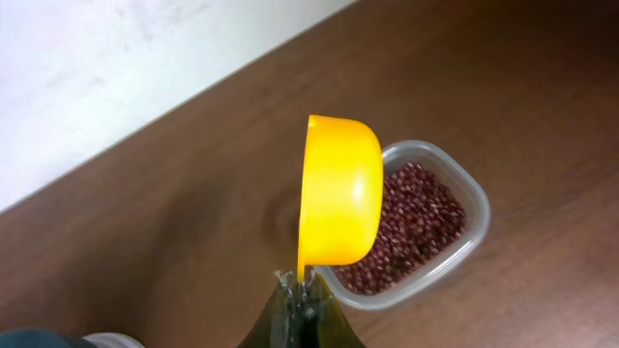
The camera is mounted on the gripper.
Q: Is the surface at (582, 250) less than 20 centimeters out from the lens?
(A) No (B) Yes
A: A
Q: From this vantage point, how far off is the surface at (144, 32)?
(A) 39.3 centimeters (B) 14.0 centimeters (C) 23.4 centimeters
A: A
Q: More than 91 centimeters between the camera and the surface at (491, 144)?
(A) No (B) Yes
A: A
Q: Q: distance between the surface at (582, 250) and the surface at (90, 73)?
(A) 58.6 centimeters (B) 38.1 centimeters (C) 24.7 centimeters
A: A
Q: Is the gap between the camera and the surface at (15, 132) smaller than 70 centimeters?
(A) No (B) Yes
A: B
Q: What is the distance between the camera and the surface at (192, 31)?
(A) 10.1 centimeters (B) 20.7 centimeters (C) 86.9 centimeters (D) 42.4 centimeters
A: D
